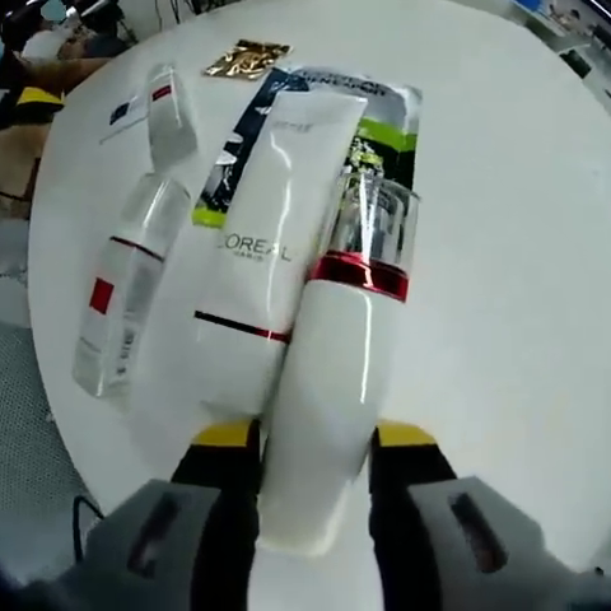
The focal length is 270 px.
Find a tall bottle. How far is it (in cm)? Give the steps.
Pixel: (331, 395)
Opposite edges: (287, 353), (387, 380)
Span in the image = √((387 - 287)² + (380 - 353)²) = 104 px
Actual span ≈ 3.7 cm
Depth = focal length · actual span / span in the image = 270 · 3.7 / 104 = 9.6 cm
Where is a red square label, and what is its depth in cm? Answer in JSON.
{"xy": [102, 293], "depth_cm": 10.0}
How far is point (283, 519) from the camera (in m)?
0.08
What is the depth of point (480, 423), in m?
0.12
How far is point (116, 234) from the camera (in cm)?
10.6
